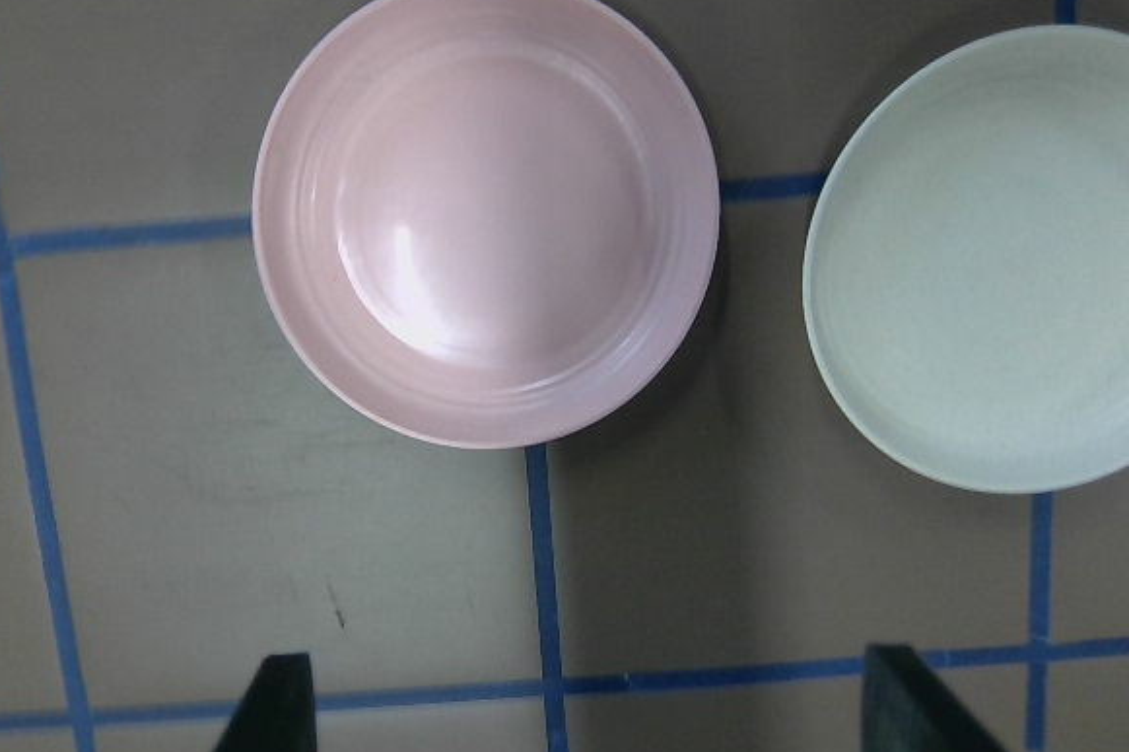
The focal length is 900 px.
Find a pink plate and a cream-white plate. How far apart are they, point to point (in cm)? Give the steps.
Pink plate: pixel (490, 208), depth ≈ 40.5 cm
Cream-white plate: pixel (982, 267), depth ≈ 40.0 cm
Gap across the image ≈ 22.1 cm
Depth gap = 40.5 - 40.0 = 0.5 cm
Straight-line distance = √(gap across the image² + depth gap²) = √(22.1² + 0.5²) = 22.1 cm
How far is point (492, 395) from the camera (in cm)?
42.1
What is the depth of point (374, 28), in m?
0.381
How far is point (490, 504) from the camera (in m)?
0.433
